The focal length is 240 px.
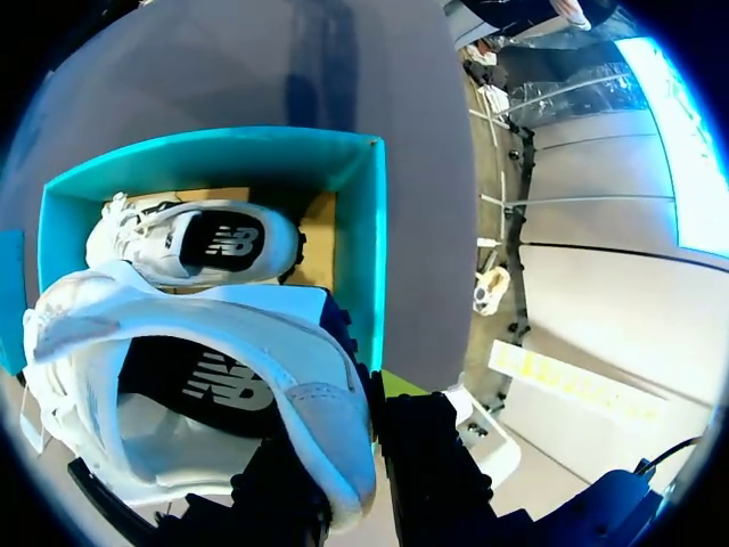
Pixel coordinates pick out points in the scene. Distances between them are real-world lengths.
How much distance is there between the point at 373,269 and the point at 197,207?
154mm

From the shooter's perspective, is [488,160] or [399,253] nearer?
[399,253]

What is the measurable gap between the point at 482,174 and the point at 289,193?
4.641 feet

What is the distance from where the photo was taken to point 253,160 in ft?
0.575

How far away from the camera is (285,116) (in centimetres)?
25.5

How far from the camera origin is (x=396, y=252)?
0.329 metres

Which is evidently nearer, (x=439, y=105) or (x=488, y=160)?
(x=439, y=105)

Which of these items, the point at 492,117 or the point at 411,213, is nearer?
the point at 411,213

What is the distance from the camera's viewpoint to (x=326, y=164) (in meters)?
0.197

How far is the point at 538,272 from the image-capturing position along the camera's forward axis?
1.214 meters

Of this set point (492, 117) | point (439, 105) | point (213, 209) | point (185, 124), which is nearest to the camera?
point (213, 209)

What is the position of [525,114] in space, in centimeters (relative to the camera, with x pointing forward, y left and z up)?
(112.4, -117.2, 118.1)

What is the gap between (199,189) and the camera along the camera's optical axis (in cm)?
23.3

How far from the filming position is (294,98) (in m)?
0.253

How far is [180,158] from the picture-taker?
0.141 m

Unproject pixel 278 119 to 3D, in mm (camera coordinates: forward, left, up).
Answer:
(252, 111, 210)

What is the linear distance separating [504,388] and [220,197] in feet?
7.039

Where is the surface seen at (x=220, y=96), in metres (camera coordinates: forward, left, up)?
(0.218, 0.198, 0.255)

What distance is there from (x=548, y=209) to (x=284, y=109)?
4.896 ft

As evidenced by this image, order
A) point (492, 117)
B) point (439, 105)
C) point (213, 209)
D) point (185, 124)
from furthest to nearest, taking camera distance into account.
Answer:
1. point (492, 117)
2. point (439, 105)
3. point (185, 124)
4. point (213, 209)

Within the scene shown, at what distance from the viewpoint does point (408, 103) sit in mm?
303

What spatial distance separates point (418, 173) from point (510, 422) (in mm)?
2015

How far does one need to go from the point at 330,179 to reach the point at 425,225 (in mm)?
162
